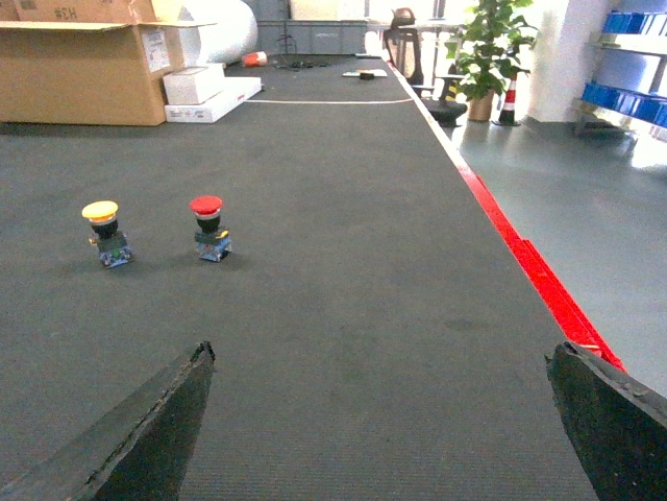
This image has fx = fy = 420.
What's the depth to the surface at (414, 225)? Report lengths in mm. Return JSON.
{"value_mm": 652}
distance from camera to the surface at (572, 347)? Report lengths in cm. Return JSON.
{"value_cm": 11.1}
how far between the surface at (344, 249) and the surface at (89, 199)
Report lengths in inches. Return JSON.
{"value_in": 18.4}
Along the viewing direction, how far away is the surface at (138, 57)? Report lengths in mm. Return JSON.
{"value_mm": 1051}
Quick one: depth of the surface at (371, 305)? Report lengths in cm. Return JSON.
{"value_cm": 47.4}
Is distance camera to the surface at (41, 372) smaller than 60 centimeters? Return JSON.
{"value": true}
